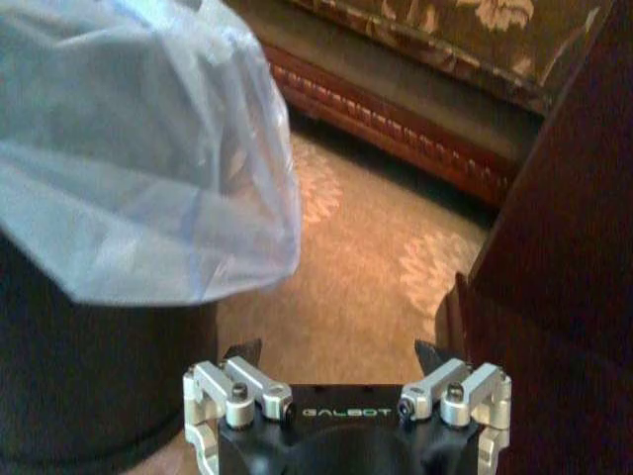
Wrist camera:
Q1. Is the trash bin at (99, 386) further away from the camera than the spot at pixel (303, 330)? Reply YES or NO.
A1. NO

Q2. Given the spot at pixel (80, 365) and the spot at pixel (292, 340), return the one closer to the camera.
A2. spot at pixel (80, 365)

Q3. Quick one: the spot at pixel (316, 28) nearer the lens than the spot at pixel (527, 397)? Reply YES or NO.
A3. NO

